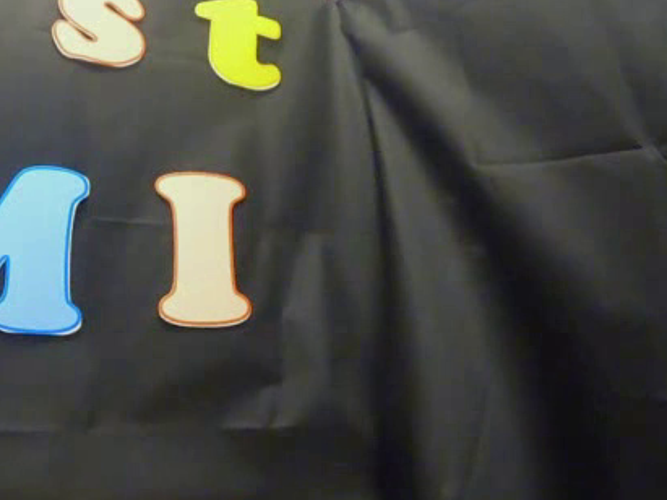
* **camera-to-point (445,163) distance (cm):** 97.7
* **farther item, point (396,491) vs point (4,460):** point (396,491)
* **farther of point (416,262) and point (385,60):** point (385,60)
* **point-to-point distance point (396,491)–point (385,60) (cm):** 94.9
